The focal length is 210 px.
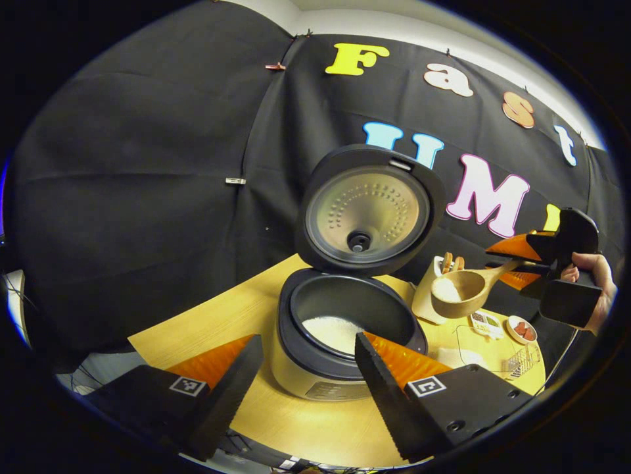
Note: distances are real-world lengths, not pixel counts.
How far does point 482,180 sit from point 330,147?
65.3 centimetres

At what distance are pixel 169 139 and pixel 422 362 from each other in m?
0.800

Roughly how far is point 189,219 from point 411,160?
2.482ft

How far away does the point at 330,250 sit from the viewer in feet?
1.180

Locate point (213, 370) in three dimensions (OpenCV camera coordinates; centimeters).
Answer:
(-5.3, 7.9, 7.9)

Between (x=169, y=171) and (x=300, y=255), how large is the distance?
571 millimetres

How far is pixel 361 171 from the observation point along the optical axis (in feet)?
0.856

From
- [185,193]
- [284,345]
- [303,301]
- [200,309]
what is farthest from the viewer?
[185,193]

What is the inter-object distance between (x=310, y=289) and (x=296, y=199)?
617 millimetres

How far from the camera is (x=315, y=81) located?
2.426 ft

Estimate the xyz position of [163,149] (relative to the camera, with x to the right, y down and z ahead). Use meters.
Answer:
(-0.485, -0.324, 0.485)

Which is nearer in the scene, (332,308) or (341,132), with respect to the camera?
(332,308)

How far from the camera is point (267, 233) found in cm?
94.3

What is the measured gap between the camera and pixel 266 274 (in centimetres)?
59.1

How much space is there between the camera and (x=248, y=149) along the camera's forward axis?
0.850 metres

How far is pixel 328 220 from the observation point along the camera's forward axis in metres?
0.330

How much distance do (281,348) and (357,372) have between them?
91 millimetres

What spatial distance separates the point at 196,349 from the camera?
0.905ft

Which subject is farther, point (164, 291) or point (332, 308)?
point (164, 291)

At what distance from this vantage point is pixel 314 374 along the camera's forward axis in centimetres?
17.2

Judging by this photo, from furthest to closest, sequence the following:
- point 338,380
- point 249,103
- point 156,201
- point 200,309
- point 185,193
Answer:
point 249,103 → point 185,193 → point 156,201 → point 200,309 → point 338,380

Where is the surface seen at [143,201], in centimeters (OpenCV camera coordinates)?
(-54.2, -13.3, 49.0)
